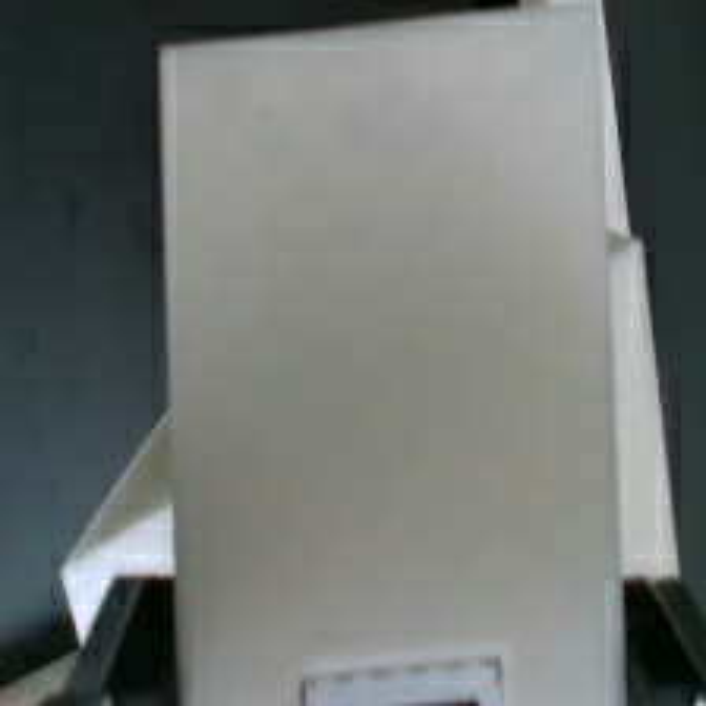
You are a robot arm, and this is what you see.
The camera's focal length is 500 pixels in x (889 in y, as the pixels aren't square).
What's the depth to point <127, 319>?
0.228 m
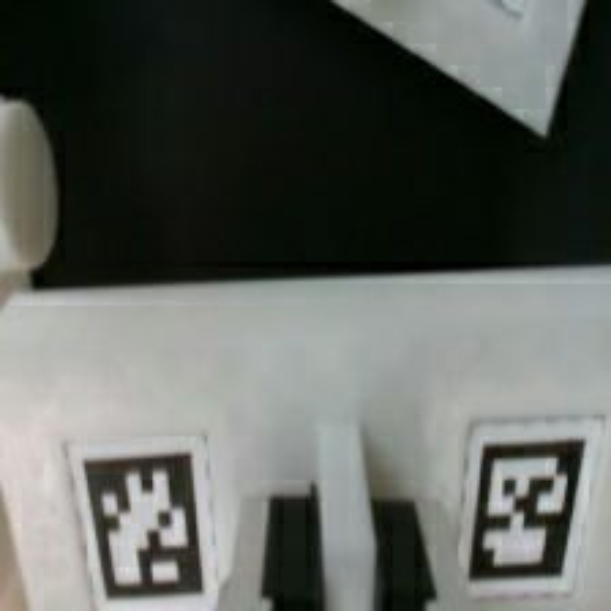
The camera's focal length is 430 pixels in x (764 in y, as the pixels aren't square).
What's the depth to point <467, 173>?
0.120 m
